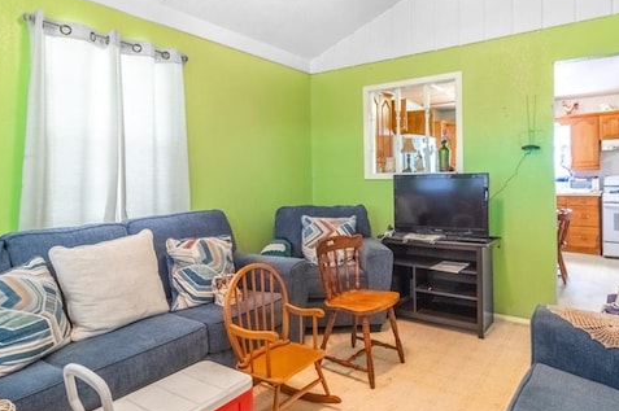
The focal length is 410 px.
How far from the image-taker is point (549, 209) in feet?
10.6

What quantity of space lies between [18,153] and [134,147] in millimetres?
662

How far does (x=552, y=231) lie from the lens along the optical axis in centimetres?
323

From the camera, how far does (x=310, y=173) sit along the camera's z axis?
456 centimetres

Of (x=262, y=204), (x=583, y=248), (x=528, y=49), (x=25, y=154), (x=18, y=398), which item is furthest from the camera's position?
(x=583, y=248)

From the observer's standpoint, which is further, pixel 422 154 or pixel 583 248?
pixel 583 248

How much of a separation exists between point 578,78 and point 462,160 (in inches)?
119

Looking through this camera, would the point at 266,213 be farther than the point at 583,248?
No

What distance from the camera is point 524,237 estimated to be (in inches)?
132

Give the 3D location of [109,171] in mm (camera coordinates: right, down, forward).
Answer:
(-1307, -219, 2768)

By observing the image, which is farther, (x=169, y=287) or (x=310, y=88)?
(x=310, y=88)

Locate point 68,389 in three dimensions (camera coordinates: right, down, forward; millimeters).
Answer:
(-853, 655, 1484)

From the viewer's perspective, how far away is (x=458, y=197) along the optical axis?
337 cm

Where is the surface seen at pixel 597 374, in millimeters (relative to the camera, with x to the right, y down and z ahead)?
(1116, 653, 1497)

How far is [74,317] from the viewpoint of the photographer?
2127 mm

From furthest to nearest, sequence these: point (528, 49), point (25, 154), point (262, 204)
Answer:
point (262, 204) → point (528, 49) → point (25, 154)

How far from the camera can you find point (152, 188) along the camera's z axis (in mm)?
3031

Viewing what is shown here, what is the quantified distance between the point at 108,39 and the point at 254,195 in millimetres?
1687

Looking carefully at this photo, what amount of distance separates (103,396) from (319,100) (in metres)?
3.74

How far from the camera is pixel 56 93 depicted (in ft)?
8.31

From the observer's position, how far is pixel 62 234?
2378mm

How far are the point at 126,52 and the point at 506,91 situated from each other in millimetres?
2950

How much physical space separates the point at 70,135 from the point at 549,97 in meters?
3.45
